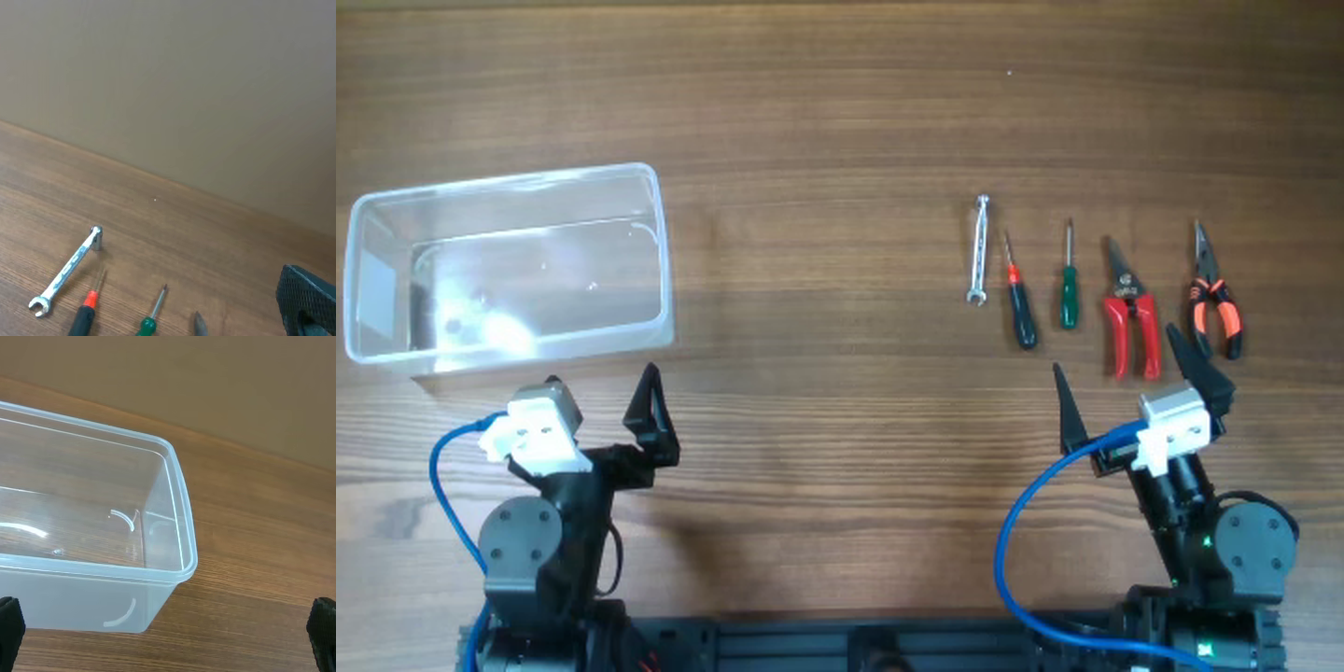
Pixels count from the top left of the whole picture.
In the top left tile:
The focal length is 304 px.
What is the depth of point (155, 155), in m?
0.640
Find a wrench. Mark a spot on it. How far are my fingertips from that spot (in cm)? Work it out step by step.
Where the fingertips would meet: at (130, 278), depth ~ 9.5 cm
Wrench: at (68, 269), depth ~ 32.7 cm
Forward = object depth - fingertip depth = 32.7 - 9.5 = 23.2 cm
Right of the fingertips ~ -6.7 cm
Down from the fingertips ~ 7.6 cm
Straight-line distance = sqrt(forward**2 + right**2 + down**2) = sqrt(23.2**2 + (-6.7)**2 + 7.6**2) = 25.3 cm
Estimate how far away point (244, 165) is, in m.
0.598
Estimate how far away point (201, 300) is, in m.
0.357
